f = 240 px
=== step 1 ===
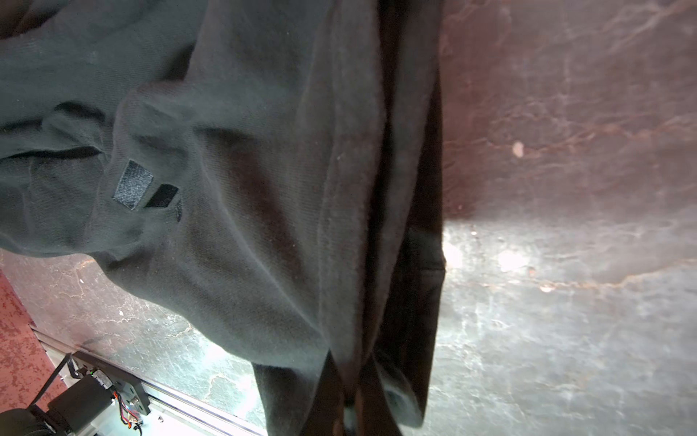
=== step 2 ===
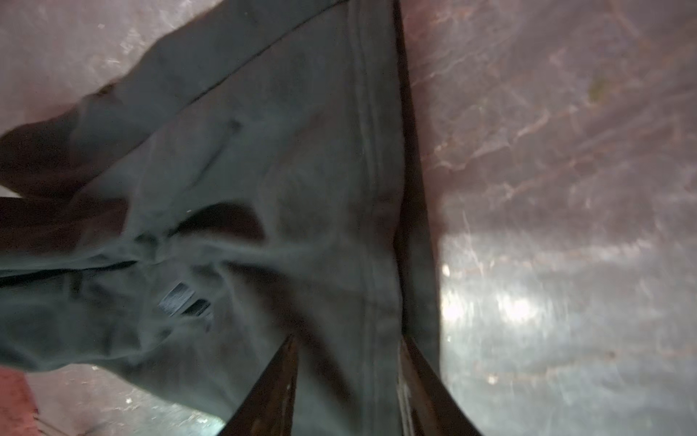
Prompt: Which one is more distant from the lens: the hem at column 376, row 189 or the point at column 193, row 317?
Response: The point at column 193, row 317

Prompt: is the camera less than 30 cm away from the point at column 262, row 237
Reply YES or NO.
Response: YES

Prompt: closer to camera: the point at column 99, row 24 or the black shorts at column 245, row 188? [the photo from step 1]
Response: The black shorts at column 245, row 188

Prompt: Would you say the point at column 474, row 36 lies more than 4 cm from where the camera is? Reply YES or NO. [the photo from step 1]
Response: YES

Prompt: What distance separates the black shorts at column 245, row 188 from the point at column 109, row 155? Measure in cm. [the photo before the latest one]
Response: 13.8 cm

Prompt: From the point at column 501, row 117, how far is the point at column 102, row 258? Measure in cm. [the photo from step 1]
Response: 30.1 cm

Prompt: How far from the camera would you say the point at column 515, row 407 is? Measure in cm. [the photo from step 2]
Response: 13.7 cm

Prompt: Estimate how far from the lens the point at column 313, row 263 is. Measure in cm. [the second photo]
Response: 14.8 cm

